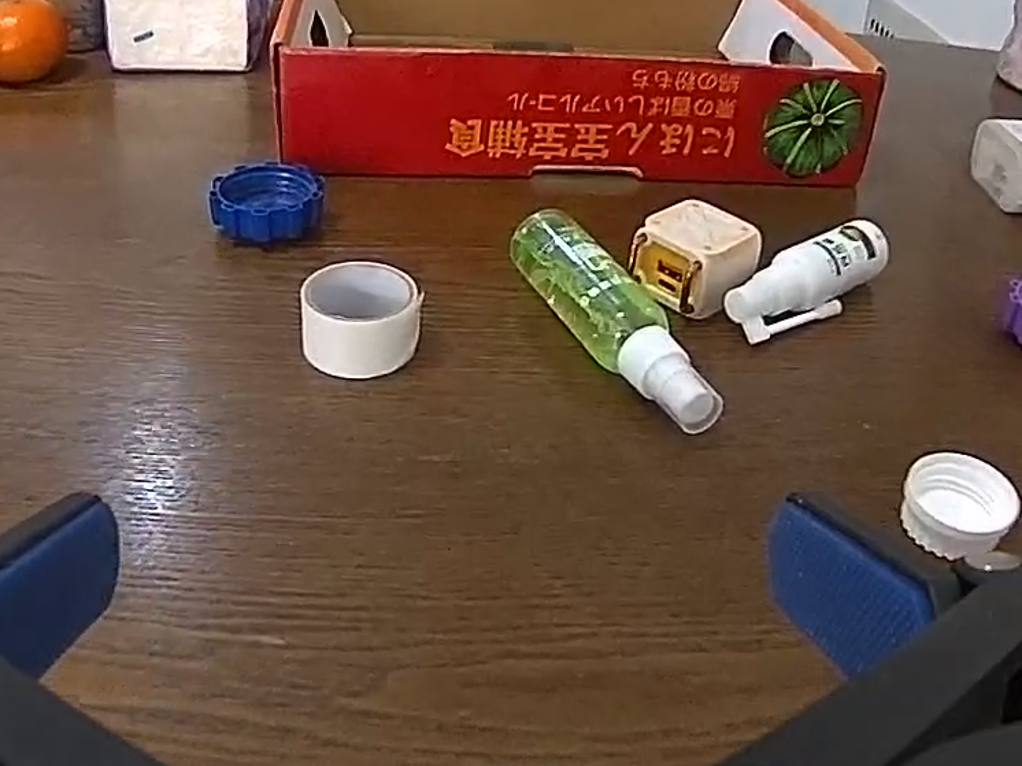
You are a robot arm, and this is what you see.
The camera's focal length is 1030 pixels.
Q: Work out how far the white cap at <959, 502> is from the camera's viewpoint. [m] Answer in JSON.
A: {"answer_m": 0.307}
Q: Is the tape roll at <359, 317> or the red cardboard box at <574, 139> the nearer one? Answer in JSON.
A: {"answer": "tape roll"}
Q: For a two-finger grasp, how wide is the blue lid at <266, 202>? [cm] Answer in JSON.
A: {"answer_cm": 5.4}
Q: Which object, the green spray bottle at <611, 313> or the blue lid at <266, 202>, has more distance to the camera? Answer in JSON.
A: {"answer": "blue lid"}
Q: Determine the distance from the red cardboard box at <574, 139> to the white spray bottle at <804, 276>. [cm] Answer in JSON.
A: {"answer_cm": 15.6}
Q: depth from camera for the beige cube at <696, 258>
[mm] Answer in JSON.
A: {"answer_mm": 415}
